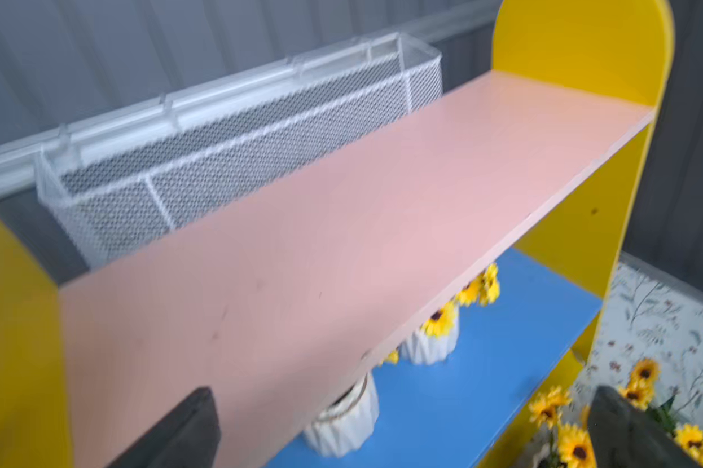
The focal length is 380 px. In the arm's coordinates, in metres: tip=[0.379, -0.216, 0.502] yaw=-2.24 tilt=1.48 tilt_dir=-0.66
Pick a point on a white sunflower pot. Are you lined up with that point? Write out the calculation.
White sunflower pot: at (342, 426)
Going straight down, the gripper lands: below the image
Offset right in the image ≈ -0.091 m
Offset up in the image ≈ 0.149 m
Image right, in the arm's axes = (cos(yaw), sin(yaw)) = (cos(-2.24), sin(-2.24)) = (-0.620, -0.784)
Image up, in the arm's axes = (-sin(yaw), cos(yaw)) = (0.784, -0.620)
Move = offset right × image right + offset up × image up = -0.091 × (-0.620, -0.784) + 0.149 × (0.784, -0.620) = (0.173, -0.021) m
Goal = tip + move = (0.379, -0.216) + (0.173, -0.021) = (0.552, -0.237) m
Length of the move = √(0.173² + (-0.021)²) = 0.174 m
Lined up (within 0.02 m)? 0.174 ≥ 0.02, so no
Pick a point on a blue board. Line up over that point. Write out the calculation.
Blue board: at (448, 405)
Going straight down, the gripper lands: below the image
Offset right in the image ≈ 0.016 m
Offset up in the image ≈ 0.194 m
Image right, in the arm's axes = (cos(yaw), sin(yaw)) = (cos(-2.24), sin(-2.24)) = (-0.620, -0.784)
Image up, in the arm's axes = (-sin(yaw), cos(yaw)) = (0.784, -0.620)
Move = offset right × image right + offset up × image up = 0.016 × (-0.620, -0.784) + 0.194 × (0.784, -0.620) = (0.142, -0.133) m
Goal = tip + move = (0.379, -0.216) + (0.142, -0.133) = (0.521, -0.349) m
Length of the move = √(0.142² + (-0.133)²) = 0.195 m
Already lined up (within 0.02 m)? 0.195 ≥ 0.02, so no
